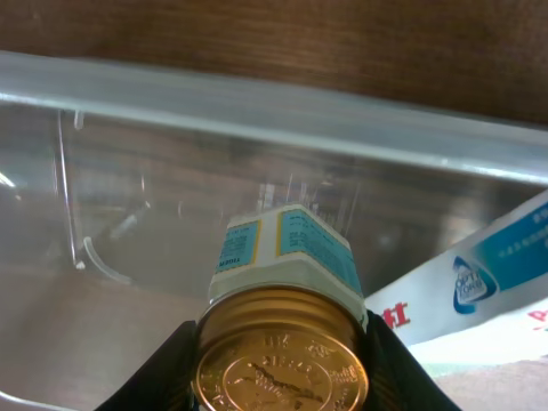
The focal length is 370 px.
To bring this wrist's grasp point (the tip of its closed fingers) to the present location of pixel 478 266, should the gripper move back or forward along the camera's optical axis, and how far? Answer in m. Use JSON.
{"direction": "forward", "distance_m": 0.022}

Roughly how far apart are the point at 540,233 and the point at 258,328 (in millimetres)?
81

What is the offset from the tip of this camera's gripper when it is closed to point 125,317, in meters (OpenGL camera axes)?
(-0.079, -0.028, -0.108)

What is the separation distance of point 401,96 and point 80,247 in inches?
6.55

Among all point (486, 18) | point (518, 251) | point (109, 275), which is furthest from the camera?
point (109, 275)

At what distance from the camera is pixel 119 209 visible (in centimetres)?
17.5

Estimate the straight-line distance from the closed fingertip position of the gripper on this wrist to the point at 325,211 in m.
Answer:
0.085

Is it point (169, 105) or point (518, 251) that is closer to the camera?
point (518, 251)

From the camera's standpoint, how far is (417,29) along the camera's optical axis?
137mm

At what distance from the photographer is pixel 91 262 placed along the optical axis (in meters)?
0.188

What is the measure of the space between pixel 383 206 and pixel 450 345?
2.51 inches

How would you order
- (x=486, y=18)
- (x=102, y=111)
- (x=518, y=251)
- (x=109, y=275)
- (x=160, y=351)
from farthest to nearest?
(x=109, y=275) > (x=102, y=111) > (x=486, y=18) > (x=518, y=251) > (x=160, y=351)

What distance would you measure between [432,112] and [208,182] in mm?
98

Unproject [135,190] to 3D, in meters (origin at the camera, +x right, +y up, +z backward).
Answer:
(-0.065, 0.007, -0.170)

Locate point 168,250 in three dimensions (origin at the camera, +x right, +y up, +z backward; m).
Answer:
(-0.053, -0.022, -0.183)

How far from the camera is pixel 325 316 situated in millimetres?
78

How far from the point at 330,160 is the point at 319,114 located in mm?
20

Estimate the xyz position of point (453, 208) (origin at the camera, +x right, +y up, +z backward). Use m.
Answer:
(0.079, -0.001, -0.165)

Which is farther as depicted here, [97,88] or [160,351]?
[97,88]

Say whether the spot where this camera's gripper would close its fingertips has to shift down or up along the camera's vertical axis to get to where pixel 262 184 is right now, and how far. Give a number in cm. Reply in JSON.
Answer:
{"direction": "up", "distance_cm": 4.4}

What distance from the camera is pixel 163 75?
0.488ft

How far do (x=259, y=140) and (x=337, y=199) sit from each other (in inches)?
1.69

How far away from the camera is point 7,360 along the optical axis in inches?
8.76

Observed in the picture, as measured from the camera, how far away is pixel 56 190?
17.3 cm

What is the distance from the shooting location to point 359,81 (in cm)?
14.6

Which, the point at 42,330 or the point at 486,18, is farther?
the point at 42,330

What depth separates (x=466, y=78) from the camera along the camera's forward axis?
0.469 ft
